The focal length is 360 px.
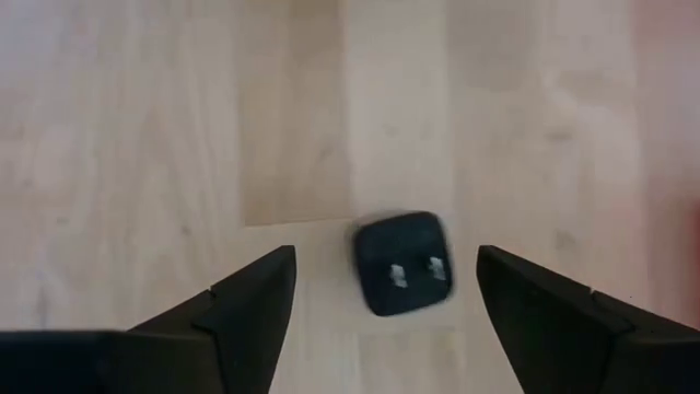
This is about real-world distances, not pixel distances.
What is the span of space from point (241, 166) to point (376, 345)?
0.095 m

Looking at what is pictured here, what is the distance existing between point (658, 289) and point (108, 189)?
249 mm

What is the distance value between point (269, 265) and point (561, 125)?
0.149 metres

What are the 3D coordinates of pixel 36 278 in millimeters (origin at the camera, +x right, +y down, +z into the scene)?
(-125, 31, 139)

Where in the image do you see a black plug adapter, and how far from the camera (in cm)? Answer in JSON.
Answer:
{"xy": [401, 264], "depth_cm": 11.5}

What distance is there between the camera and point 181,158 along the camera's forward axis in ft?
0.479

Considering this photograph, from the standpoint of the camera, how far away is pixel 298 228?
0.150m

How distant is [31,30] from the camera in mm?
142

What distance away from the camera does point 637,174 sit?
0.547 ft

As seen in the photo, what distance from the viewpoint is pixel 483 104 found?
160 millimetres

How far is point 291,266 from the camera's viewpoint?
0.329 feet

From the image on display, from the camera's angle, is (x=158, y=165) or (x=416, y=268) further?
(x=158, y=165)

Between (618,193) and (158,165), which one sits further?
(618,193)

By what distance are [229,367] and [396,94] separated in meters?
0.127

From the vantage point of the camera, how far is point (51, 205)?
0.461ft

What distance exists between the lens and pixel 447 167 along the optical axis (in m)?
0.157

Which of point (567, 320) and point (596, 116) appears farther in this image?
point (596, 116)

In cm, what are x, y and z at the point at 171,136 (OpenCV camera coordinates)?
(-7.5, -2.6, 14.6)
